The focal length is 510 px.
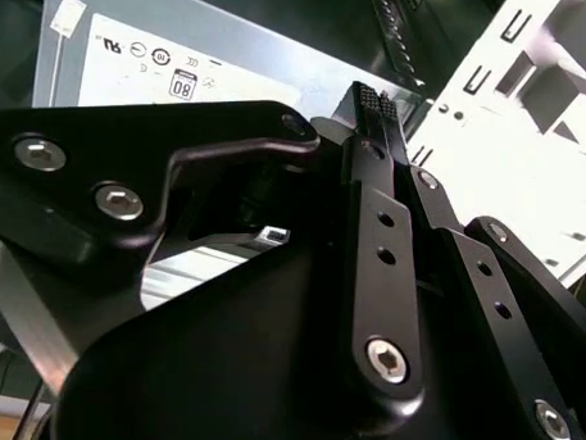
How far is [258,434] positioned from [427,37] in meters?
0.226

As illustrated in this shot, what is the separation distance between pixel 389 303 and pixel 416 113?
0.453 ft

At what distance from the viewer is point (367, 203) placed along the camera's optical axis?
100 mm

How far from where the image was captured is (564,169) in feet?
1.377

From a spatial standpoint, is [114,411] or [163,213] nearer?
[114,411]

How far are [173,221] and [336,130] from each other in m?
0.059

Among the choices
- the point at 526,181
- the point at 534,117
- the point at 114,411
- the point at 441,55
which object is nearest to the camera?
the point at 114,411

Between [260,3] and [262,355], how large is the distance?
6.48 inches

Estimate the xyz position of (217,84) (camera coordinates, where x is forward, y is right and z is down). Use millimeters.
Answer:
(196, -29, -52)

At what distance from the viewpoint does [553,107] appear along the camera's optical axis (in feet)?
1.119

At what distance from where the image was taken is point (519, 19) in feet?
0.530

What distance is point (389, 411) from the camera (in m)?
0.064

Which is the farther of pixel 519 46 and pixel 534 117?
pixel 534 117

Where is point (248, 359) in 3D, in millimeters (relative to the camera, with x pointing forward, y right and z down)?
(69, -6, 19)

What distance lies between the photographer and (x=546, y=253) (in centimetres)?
48.8

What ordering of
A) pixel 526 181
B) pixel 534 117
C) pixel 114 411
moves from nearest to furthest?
pixel 114 411 → pixel 534 117 → pixel 526 181

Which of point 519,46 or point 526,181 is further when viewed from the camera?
point 526,181

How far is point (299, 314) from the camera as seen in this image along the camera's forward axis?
0.080m

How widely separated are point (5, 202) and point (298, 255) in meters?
0.046

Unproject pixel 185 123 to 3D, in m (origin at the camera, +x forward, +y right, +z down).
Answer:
(0.100, -0.021, -0.019)

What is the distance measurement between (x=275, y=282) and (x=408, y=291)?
0.022 metres

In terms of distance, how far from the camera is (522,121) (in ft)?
1.269

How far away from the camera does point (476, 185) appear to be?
43.1 centimetres
